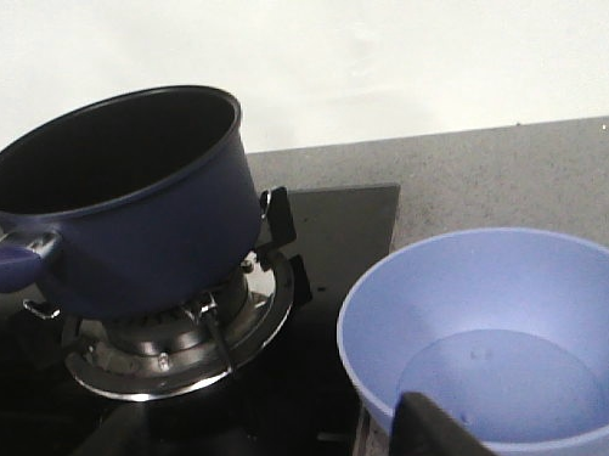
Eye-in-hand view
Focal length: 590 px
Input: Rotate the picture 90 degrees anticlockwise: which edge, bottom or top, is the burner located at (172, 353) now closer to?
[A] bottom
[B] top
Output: A
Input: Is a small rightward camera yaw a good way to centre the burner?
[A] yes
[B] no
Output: B
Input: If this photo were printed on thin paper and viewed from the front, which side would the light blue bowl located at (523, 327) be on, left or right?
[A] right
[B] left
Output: A
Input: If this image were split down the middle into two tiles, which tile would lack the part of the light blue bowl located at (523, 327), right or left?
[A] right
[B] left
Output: B
